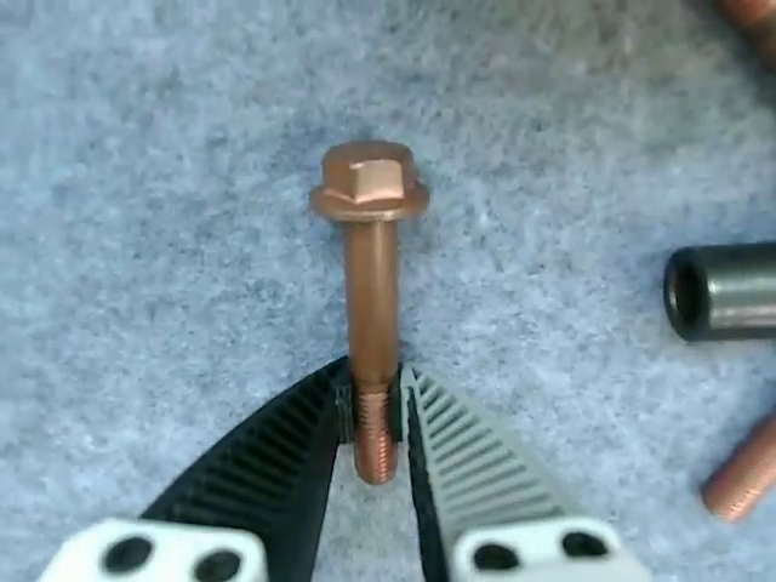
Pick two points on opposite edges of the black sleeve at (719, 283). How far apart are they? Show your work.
Physical size ≈ 1.7 cm
Edges: (718, 245), (722, 339)
Apparent size = √((722 - 718)² + (339 - 245)²) = 94 px
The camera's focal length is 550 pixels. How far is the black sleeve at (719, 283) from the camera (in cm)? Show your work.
Distance from the camera = focal length · physical size / apparent size = 550 · 1.7 / 94 = 9.9 cm
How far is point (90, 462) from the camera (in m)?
0.120
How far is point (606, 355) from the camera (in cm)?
10.9
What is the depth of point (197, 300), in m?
0.102
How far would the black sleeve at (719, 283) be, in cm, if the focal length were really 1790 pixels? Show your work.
Distance from the camera = focal length · physical size / apparent size = 1790 · 1.7 / 94 = 32.4 cm
